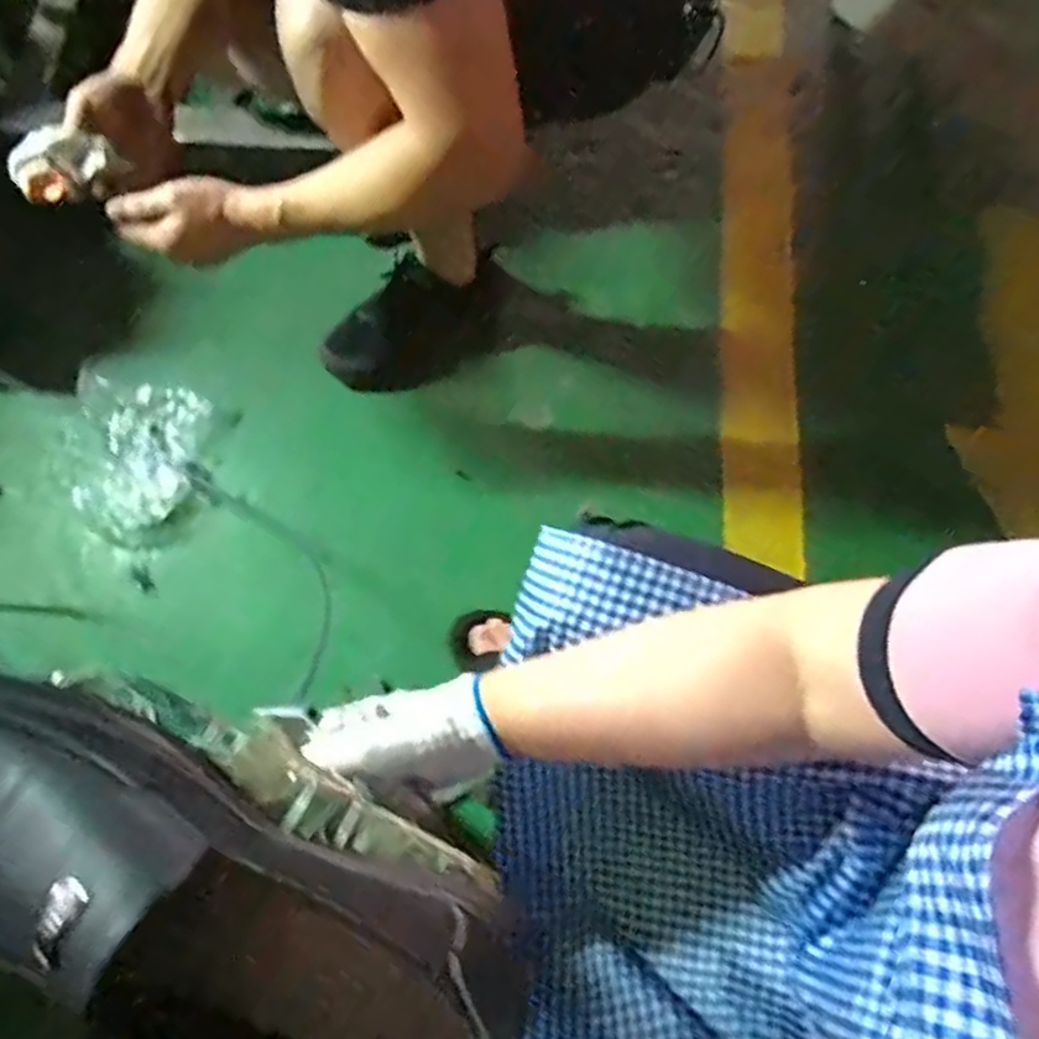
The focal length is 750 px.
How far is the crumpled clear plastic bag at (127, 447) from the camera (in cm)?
103.6
